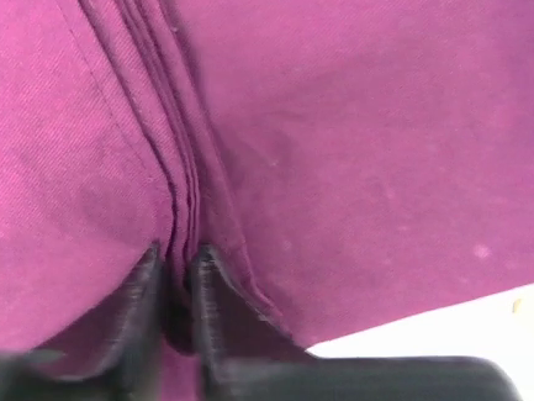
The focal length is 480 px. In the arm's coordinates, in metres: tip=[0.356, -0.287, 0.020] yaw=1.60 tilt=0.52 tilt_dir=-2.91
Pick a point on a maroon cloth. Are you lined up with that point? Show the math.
Maroon cloth: pixel (320, 74)
Spot straight below the gripper: (182, 251)
Gap right in the image ≈ 0.037 m
Gap up in the image ≈ 0.055 m
Image right, in the arm's axes = (cos(yaw), sin(yaw)) = (cos(1.60), sin(1.60)) = (-0.029, 1.000)
Image up, in the arm's axes = (-sin(yaw), cos(yaw)) = (-1.000, -0.029)
Move = gap right × image right + gap up × image up = 0.037 × (-0.029, 1.000) + 0.055 × (-1.000, -0.029) = (-0.056, 0.035) m
New position = tip + move = (0.356, -0.287) + (-0.056, 0.035) = (0.300, -0.252) m
Length of the move = √((-0.056)² + 0.035²) = 0.066 m
Lined up (within 0.02 m)? 0.066 ≥ 0.02, so no
